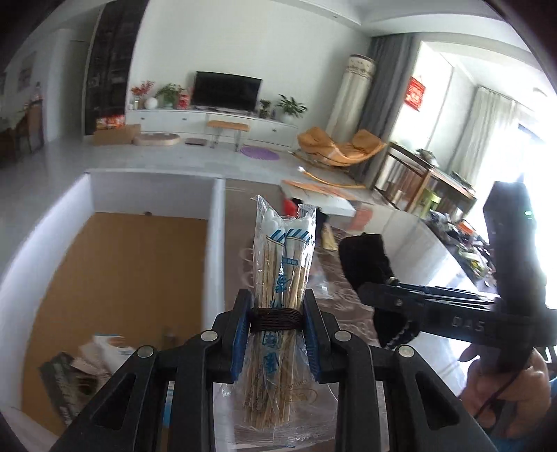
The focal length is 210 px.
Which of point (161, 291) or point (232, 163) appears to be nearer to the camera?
point (161, 291)

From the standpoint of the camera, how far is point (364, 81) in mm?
2076

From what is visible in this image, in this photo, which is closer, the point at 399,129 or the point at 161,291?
the point at 161,291

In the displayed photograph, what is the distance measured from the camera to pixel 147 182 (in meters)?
0.371

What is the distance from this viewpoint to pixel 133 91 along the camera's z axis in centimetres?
194.7

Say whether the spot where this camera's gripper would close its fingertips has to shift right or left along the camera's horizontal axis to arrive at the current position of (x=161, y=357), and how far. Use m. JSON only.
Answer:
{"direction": "left", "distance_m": 0.046}

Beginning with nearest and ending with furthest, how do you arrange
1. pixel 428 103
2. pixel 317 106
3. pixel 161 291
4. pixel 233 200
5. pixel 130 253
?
pixel 161 291
pixel 130 253
pixel 233 200
pixel 428 103
pixel 317 106

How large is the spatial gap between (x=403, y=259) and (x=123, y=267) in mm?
672

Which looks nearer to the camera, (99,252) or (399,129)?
(99,252)

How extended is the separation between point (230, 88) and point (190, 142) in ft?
3.053

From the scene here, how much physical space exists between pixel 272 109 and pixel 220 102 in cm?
72.8

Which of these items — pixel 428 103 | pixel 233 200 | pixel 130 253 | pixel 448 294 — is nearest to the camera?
pixel 448 294

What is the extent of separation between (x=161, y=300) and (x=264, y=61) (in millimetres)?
3109

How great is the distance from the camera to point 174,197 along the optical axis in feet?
1.318

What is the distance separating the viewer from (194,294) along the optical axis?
30.6 cm

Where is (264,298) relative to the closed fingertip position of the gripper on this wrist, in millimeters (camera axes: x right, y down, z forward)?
(-4, -3, -15)

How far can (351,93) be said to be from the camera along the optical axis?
224.0 cm

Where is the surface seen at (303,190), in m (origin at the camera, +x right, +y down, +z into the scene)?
(0.094, -0.155, 0.635)

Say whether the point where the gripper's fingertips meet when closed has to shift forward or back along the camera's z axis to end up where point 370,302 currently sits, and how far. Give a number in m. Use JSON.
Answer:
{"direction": "forward", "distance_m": 0.038}

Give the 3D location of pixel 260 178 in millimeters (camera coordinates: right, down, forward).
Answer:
(-119, -605, 1995)

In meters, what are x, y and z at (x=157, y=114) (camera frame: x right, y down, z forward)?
(-1.539, -1.696, 2.188)

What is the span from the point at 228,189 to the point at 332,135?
2.654m

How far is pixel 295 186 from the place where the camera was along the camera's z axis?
2.103 feet

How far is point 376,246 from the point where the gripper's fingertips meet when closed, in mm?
127

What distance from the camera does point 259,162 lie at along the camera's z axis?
7.560 ft

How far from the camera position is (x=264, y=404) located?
3.61 inches

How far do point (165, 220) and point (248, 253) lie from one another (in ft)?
0.626
